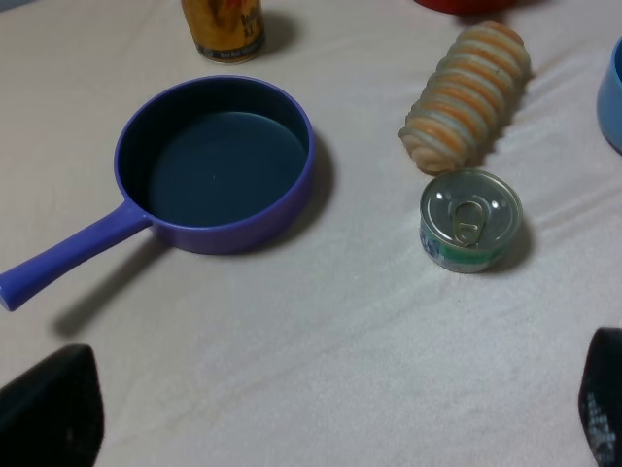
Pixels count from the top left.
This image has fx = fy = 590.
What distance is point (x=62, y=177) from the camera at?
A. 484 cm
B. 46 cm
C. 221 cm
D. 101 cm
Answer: B
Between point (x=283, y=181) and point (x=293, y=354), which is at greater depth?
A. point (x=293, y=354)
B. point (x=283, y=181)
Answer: B
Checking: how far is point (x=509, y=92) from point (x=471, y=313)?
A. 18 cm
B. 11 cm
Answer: A
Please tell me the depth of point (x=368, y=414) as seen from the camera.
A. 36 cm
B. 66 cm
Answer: A
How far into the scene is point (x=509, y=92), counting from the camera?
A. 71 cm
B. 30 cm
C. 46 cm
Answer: C
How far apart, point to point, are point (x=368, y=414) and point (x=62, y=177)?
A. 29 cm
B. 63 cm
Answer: A
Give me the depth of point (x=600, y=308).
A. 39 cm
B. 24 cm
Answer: A
